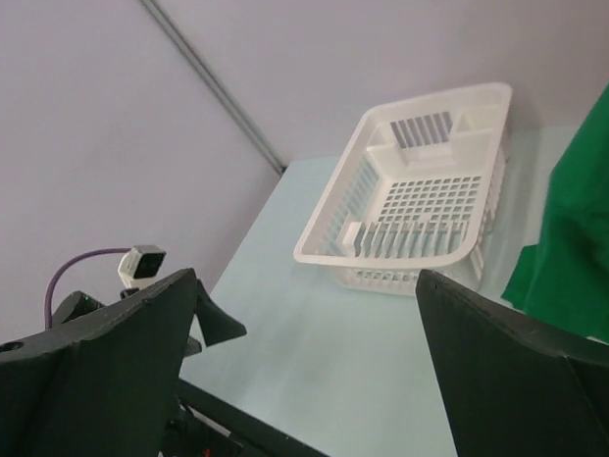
(1) Compute the depth of the point at column 543, row 89 in camera coordinates. (Unit: inches) A rough figure will do.
Solution: 27 inches.
(2) How far is the point at column 115, row 194 from me, looking through this camera, in inches? A rough figure will do.
Solution: 35 inches.
(3) Pick the farther one: the point at column 209, row 150 or the point at column 430, row 146.
Solution: The point at column 209, row 150.
